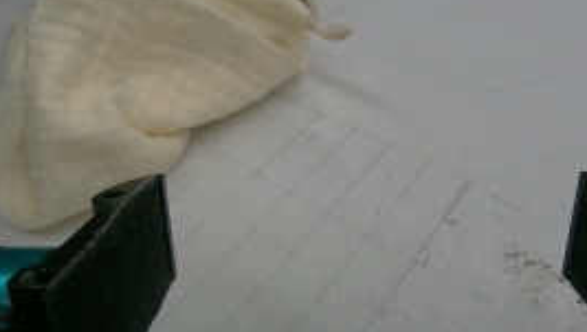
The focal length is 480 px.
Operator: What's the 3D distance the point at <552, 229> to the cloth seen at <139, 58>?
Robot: Best guess: 18.0cm.
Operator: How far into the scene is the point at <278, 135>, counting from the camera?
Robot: About 22.8cm from the camera.
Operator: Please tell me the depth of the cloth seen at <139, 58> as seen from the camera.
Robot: It's roughly 20.5cm from the lens.
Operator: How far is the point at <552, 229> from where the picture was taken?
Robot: Its depth is about 17.7cm.
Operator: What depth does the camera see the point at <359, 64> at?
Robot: That's 26.2cm.
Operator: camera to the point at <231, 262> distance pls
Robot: Estimated at 18.1cm.
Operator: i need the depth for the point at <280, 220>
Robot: 19.2cm, roughly.
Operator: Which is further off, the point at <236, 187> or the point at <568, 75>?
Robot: It would be the point at <568, 75>.
